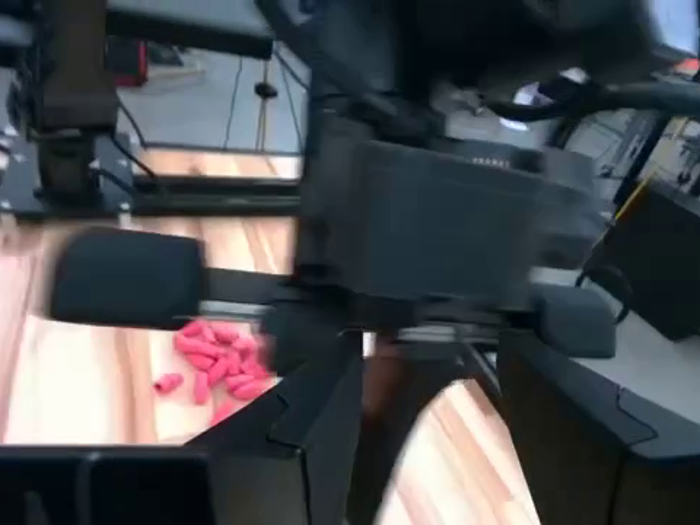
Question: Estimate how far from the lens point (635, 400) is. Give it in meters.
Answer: 0.068 m

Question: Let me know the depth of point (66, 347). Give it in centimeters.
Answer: 40.9 cm

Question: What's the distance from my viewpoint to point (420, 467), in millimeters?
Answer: 380 mm

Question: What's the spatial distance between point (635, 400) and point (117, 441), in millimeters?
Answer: 369 mm

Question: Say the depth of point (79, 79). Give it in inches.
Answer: 18.0 in

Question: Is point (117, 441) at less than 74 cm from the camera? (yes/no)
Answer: yes

